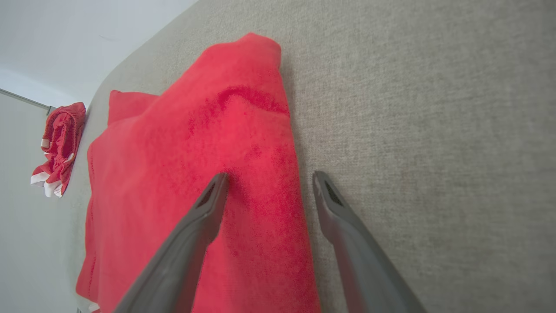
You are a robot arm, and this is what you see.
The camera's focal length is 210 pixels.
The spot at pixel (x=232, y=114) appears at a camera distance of 11.3 centimetres.
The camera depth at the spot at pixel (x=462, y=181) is 7.6 centimetres.
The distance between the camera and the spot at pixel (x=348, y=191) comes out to 9.7 centimetres.
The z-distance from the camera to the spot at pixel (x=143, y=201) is 13.5 centimetres.
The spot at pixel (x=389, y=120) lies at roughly 9.4 centimetres from the camera.
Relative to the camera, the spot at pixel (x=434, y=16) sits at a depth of 9.5 centimetres.
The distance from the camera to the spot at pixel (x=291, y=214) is 10.1 centimetres.
